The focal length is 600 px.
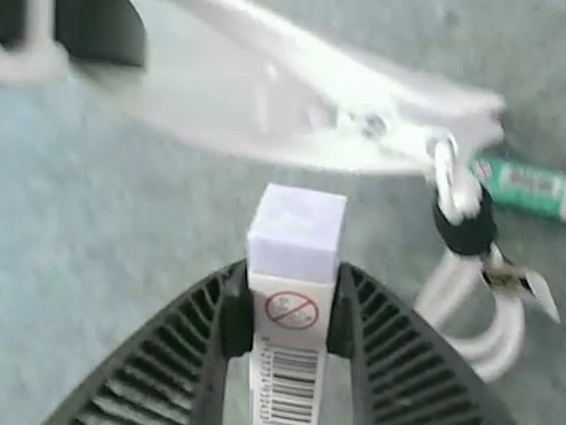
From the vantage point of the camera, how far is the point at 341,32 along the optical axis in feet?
1.339

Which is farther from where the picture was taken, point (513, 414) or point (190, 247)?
point (190, 247)

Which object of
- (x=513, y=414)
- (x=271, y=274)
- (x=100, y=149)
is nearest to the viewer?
(x=271, y=274)

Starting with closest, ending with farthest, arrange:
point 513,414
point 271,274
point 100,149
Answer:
point 271,274 < point 513,414 < point 100,149

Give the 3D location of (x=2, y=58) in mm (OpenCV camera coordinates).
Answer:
(-65, -36, 144)

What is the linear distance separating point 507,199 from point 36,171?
1.066ft

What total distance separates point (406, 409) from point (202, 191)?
0.968 ft

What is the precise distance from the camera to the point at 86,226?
398 mm

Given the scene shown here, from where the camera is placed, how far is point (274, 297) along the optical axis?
128 millimetres

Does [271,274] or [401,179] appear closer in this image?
[271,274]

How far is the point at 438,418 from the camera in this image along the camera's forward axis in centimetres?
9.0

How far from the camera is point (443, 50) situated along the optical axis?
36.9 cm

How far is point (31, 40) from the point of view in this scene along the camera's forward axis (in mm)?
149

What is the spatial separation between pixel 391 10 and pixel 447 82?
8.1 cm

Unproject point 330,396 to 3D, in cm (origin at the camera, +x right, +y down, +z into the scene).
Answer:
(2.2, 8.5, 28.3)

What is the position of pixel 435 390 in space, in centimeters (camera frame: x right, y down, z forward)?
(2.4, 2.8, 9.4)

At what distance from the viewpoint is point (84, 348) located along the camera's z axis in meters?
0.349

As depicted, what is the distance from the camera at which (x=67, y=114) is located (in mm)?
464

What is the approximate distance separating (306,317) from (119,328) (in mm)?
240

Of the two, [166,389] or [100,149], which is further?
[100,149]

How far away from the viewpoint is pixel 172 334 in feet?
0.354

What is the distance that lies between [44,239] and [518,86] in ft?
1.017

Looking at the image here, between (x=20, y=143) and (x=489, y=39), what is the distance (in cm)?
34.4
